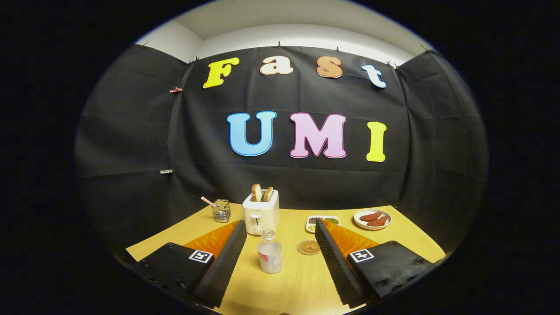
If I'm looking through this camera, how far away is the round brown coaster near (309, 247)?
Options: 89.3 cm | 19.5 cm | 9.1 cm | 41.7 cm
41.7 cm

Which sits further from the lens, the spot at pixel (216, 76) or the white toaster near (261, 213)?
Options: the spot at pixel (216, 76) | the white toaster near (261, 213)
the spot at pixel (216, 76)

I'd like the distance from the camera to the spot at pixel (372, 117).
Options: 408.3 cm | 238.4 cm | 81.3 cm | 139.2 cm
81.3 cm

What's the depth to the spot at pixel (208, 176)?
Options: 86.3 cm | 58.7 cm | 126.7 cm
86.3 cm

